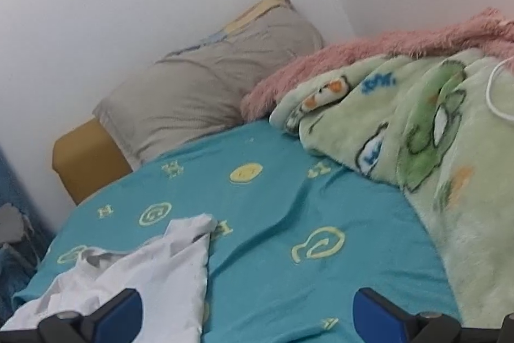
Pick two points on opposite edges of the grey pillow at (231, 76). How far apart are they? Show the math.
Real span ≈ 70.7 cm
Endpoints: (108, 133), (321, 36)
Span in pixels = sqrt((321 - 108)^2 + (133 - 36)^2) = 234 px
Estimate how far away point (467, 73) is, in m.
0.449
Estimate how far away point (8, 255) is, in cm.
105.4
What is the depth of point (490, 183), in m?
0.285
